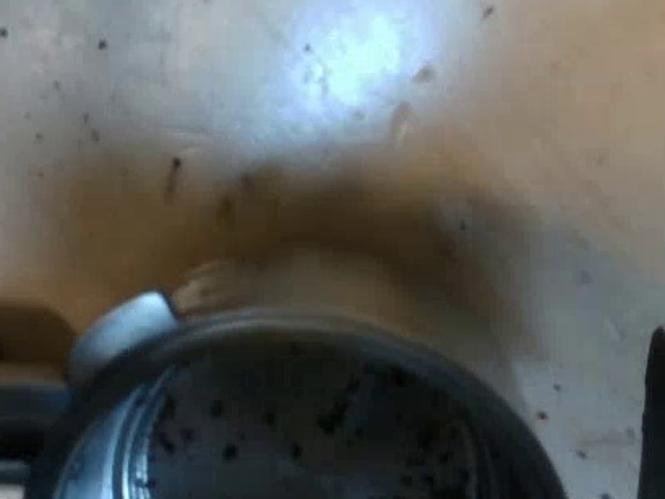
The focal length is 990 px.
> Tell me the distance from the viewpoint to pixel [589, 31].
12.1 centimetres.
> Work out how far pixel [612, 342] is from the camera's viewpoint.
Approximately 13.1 centimetres.
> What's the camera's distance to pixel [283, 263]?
Looks like 12.3 centimetres.
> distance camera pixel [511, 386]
The depth is 13.2 centimetres.
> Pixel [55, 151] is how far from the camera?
13.4 centimetres.
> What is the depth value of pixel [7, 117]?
About 13.4 centimetres from the camera.
